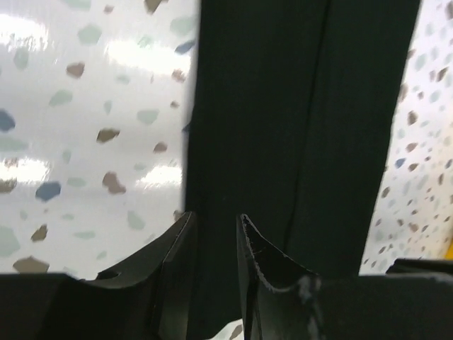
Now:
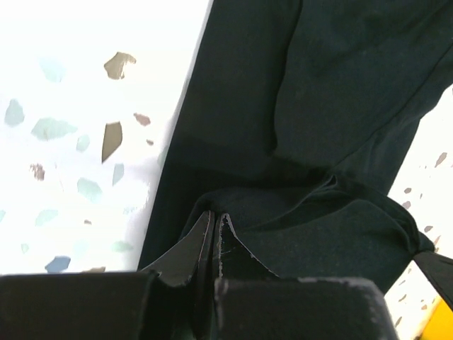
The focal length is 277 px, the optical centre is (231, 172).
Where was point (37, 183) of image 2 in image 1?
out of view
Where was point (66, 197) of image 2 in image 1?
out of view
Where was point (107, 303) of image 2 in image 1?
on the gripper
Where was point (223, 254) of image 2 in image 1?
on the gripper
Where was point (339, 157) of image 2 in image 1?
out of view
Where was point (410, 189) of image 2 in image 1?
out of view
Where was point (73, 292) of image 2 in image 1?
on the gripper
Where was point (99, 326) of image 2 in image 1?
on the gripper
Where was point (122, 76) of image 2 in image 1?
out of view
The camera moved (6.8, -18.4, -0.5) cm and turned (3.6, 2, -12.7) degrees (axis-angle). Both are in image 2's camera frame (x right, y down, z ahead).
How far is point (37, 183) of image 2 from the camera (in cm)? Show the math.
Same point in image 1: out of view, so can't triangulate
Depth by eye ≈ 16.2 cm
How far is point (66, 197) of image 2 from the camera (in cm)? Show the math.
Same point in image 1: out of view, so can't triangulate
Depth by eye ≈ 17.1 cm
